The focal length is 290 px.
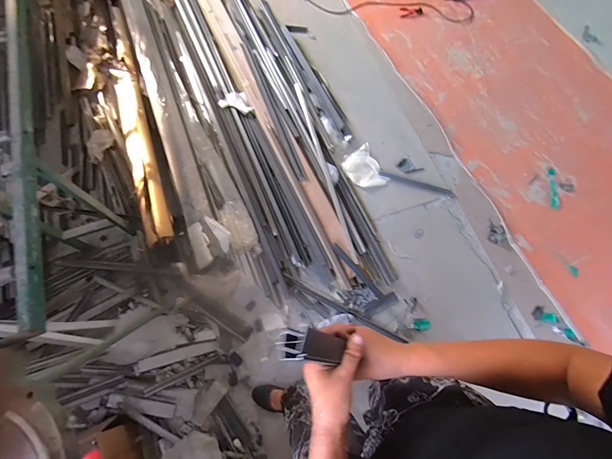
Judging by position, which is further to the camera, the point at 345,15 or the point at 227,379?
the point at 345,15

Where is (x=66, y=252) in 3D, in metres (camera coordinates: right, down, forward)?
(-1.184, 0.112, 1.432)

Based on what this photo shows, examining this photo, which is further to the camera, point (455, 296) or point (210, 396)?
point (455, 296)

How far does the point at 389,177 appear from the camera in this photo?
67.01 inches

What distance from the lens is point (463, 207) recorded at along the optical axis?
160.4 cm

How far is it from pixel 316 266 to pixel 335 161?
2.140 ft

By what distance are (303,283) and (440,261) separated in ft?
2.372

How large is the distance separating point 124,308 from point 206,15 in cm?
206.0

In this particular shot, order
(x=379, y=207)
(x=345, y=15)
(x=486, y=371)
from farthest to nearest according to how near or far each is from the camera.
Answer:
1. (x=345, y=15)
2. (x=379, y=207)
3. (x=486, y=371)

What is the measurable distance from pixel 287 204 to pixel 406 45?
4.893ft

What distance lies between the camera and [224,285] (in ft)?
4.587

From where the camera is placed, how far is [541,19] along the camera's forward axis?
1.928 metres

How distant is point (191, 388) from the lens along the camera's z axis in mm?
1221

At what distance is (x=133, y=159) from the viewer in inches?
61.48

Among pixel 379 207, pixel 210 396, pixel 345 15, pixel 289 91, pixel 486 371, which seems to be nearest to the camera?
pixel 486 371

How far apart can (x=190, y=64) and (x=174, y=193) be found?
1000mm

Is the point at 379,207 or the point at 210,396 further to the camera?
the point at 379,207

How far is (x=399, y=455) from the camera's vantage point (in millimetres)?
348

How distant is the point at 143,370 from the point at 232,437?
45.8 cm

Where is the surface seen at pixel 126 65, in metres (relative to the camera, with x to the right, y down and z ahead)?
(-1.112, -1.016, 1.794)

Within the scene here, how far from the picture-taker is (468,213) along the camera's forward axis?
158.7 cm

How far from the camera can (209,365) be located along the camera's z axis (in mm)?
1287

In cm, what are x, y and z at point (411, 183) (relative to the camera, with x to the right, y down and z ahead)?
(61.4, -26.6, 168.5)
